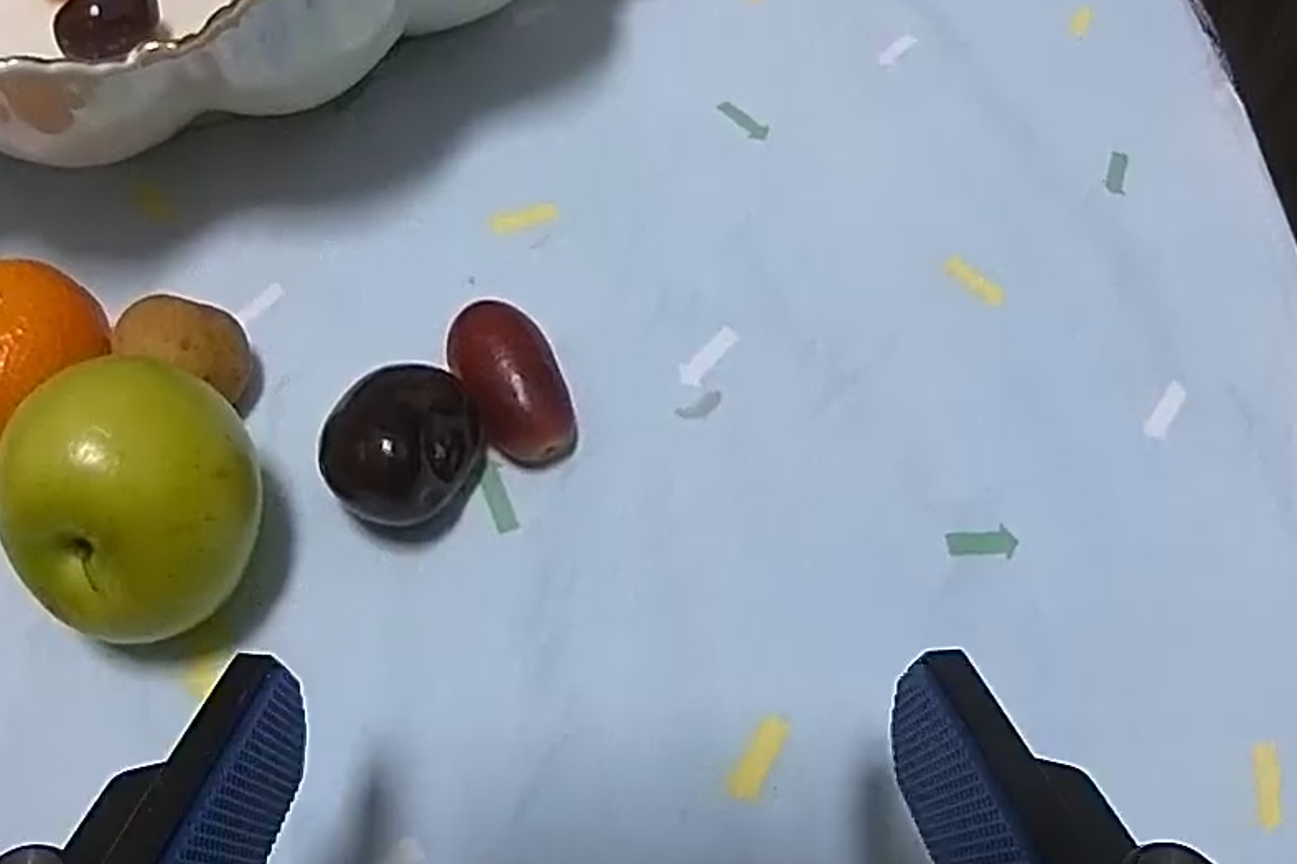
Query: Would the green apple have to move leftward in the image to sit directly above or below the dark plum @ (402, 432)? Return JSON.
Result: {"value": "no"}
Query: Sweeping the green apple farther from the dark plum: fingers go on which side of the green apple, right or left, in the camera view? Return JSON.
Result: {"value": "right"}
